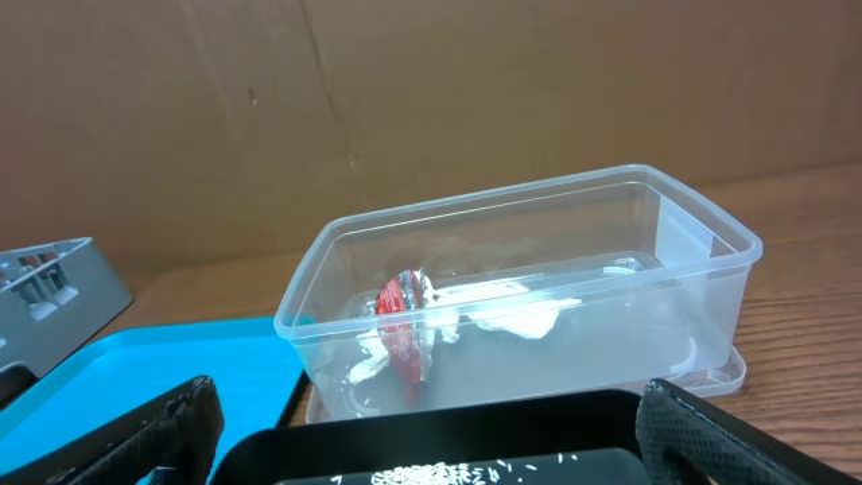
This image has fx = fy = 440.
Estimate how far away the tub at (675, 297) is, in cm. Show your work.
Physical span ≈ 30.2 cm
Edge pixels: (280, 306), (748, 275)
Apparent span = √((748 - 280)² + (306 - 275)²) = 469 px
Distance from the camera = focal length × physical span / apparent span = 440 × 30.2 / 469 = 28.3 cm
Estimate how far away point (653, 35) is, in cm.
50.6
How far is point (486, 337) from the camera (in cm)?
27.9
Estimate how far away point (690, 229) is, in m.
0.337
